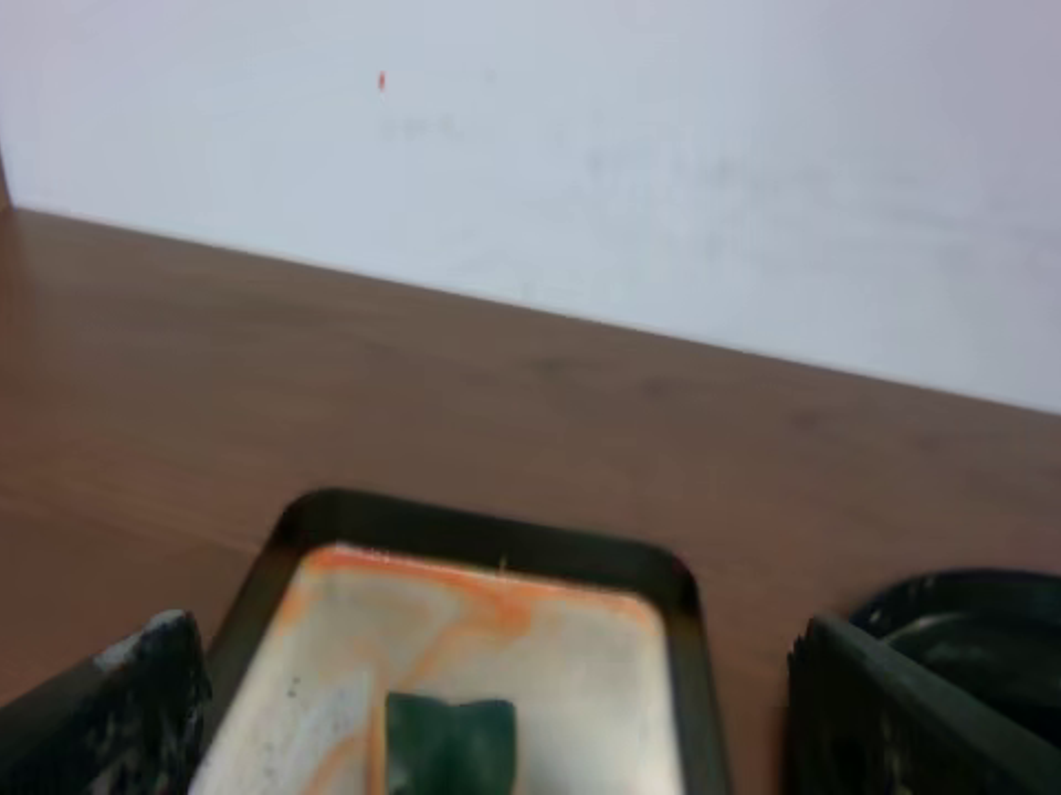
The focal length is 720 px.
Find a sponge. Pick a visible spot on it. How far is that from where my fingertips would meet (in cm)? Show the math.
Where the fingertips would meet: pixel (493, 652), depth ~ 9.5 cm
Sponge: pixel (447, 740), depth ~ 24.8 cm
Forward = object depth - fingertip depth = 24.8 - 9.5 = 15.3 cm
Right of the fingertips ~ -1.8 cm
Down from the fingertips ~ 8.5 cm
Distance = sqrt(forward**2 + right**2 + down**2) = sqrt(15.3**2 + (-1.8)**2 + 8.5**2) = 17.6 cm
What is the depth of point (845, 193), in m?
0.539
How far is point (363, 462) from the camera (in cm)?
41.6
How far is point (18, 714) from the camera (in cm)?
6.5
